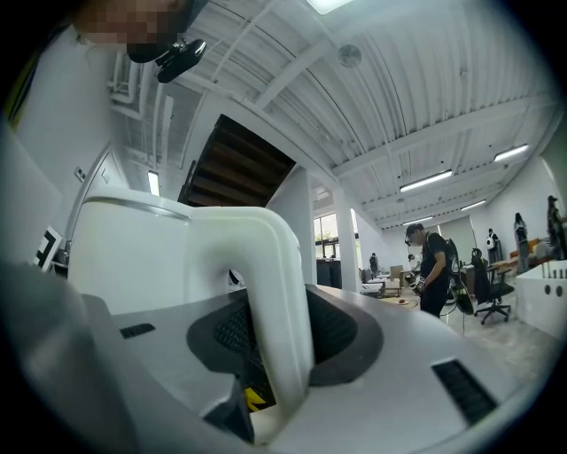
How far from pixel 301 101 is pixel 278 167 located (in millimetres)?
1054

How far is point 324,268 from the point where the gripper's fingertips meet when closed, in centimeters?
221.3

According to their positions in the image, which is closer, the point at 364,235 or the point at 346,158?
the point at 346,158

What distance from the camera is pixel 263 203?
8.139ft

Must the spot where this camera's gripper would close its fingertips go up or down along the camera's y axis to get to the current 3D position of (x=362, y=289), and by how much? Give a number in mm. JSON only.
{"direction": "down", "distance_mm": 1230}

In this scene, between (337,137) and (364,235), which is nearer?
(337,137)

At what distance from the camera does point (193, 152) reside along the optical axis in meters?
1.689

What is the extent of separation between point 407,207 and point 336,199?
3.178 m

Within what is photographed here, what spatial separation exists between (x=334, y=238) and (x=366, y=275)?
1852mm

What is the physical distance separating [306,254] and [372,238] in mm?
4440

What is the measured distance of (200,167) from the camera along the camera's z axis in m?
1.623

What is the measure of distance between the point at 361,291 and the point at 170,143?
416.6 cm

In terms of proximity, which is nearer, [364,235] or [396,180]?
[396,180]

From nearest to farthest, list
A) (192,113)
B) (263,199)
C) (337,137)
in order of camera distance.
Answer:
(192,113), (337,137), (263,199)

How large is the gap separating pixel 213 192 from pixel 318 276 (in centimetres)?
214.5

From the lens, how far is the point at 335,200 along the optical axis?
2.621m

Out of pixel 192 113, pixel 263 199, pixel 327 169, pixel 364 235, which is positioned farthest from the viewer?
pixel 364 235

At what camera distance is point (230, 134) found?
1.496 metres

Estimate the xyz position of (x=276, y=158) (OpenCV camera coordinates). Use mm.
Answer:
(-119, -1053, 2019)

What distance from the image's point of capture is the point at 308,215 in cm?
182.9

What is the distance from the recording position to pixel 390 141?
64.46 inches

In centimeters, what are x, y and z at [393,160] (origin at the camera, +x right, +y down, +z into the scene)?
(210.2, -120.8, 200.3)

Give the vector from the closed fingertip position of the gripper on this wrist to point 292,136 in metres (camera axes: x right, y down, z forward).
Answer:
(0.118, -1.183, 1.455)

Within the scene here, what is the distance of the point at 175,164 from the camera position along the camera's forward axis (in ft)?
6.391

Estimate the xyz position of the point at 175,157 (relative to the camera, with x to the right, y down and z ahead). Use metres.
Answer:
(-1.875, -1.150, 1.798)

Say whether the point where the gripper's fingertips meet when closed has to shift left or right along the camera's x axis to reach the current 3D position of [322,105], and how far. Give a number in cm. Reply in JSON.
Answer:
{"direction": "right", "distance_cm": 49.1}

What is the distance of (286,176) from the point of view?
94.94 inches
